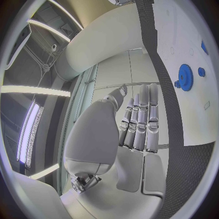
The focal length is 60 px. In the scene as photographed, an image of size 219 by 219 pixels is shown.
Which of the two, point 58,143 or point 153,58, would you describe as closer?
point 153,58

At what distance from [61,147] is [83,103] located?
1235mm

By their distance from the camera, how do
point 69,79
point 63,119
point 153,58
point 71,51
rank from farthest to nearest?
point 69,79, point 63,119, point 71,51, point 153,58

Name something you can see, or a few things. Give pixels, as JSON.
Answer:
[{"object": "gear", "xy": [185, 76]}]

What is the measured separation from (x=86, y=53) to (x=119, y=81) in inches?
38.66

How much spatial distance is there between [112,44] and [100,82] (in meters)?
0.841

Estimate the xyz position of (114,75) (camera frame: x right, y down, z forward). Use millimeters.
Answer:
(99, -706, 1480)

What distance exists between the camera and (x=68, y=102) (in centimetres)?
156.8

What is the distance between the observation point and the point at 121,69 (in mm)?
1428

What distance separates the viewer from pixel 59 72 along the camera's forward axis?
1512 millimetres

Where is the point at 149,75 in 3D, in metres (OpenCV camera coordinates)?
(0.845, -0.598, 1.098)

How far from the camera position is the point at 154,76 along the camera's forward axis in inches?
41.47

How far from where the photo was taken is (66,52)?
3.573 feet

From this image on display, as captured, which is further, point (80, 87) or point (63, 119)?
point (80, 87)

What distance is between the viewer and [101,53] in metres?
1.204

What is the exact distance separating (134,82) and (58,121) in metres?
2.223

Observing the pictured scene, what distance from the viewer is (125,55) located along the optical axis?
1485 millimetres

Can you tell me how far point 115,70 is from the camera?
1496 millimetres
